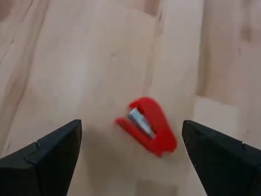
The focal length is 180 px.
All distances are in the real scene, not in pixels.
Input: What's the spatial distance between the spot at pixel (143, 101) and the spot at pixel (230, 21)? No need to be exact.
Output: 14 cm
Input: What is the direct line distance between the spot at pixel (72, 119) and the spot at pixel (204, 117)? No need to be exact.
Output: 10 cm
Input: Estimate the camera's range to the small red stapler at (147, 126). No need to be exact.
Output: 12 cm
Input: Is the distance from the camera to the spot at pixel (72, 119) greater than the distance to the spot at pixel (205, 182)?
Output: yes
Input: What is the distance between the camera and the spot at pixel (204, 117)? No need to be exact.
Output: 15 cm
